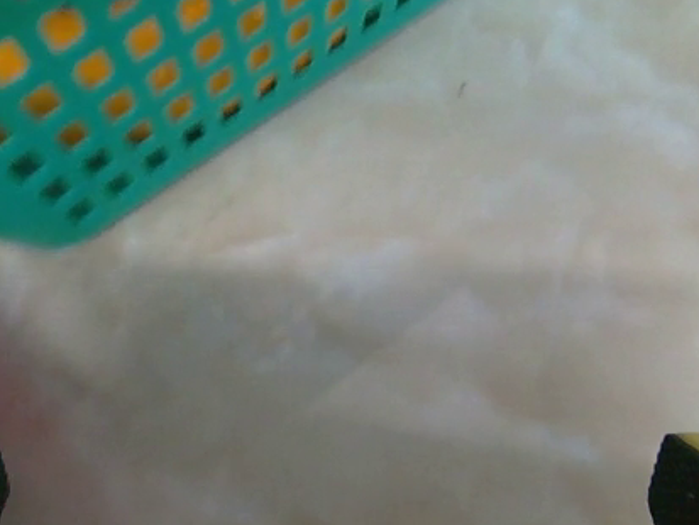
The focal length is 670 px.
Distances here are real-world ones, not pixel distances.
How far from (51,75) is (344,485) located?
0.096 m

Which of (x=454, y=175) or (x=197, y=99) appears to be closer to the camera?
(x=197, y=99)

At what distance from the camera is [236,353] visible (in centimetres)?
15.4

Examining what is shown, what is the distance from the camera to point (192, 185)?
0.572 feet

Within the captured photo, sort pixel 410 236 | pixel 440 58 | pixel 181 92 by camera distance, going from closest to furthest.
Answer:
pixel 181 92 < pixel 410 236 < pixel 440 58

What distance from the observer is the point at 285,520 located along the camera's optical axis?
0.452 feet

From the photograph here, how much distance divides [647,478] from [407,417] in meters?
0.047

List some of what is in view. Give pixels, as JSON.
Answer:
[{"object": "teal mesh basket", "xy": [131, 31]}]

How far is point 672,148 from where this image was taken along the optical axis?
0.527 feet

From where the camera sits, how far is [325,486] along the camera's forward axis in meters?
0.139

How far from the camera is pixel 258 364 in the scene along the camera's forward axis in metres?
0.152

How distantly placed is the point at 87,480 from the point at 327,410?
55 millimetres

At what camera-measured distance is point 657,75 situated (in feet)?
0.557

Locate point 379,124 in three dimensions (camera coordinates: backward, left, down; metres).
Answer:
(-0.175, -0.008, -0.036)

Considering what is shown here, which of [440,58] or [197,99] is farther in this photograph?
[440,58]

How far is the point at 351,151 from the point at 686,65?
0.088 m

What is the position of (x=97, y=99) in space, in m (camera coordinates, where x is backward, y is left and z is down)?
(-0.120, 0.047, -0.030)

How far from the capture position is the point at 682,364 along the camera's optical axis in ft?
0.461
